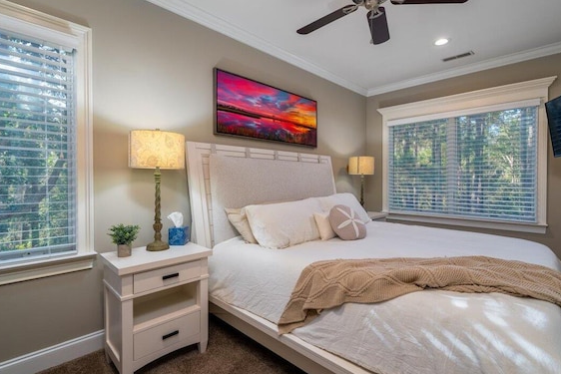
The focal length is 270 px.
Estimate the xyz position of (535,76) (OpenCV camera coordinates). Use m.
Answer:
(2.97, -1.29, 3.07)

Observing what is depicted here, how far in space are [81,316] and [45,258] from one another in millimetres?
472

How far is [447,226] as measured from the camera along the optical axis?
3.78 meters

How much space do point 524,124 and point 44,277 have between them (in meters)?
4.80

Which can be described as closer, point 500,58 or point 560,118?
point 560,118

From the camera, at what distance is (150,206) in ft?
7.31

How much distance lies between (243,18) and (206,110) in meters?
0.93

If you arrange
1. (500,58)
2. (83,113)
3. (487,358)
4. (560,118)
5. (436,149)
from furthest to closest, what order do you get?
1. (436,149)
2. (500,58)
3. (560,118)
4. (83,113)
5. (487,358)

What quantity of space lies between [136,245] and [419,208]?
3.70 metres

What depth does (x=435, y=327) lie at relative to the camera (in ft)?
3.65

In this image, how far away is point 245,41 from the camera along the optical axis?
9.32 ft

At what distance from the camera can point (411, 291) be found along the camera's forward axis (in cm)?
127

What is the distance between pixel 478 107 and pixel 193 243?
12.4 ft

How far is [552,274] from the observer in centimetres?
134

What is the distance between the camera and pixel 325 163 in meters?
3.71

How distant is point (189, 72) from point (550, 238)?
168 inches

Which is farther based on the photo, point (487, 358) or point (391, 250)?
point (391, 250)

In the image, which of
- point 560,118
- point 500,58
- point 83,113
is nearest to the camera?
point 83,113

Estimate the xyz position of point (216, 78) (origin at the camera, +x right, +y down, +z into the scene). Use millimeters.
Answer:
(-611, -1040, 2608)

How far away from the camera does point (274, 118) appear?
314cm

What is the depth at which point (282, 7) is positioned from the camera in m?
2.36

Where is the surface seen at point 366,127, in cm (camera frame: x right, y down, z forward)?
(147, -102, 458)

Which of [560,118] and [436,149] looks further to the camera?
[436,149]
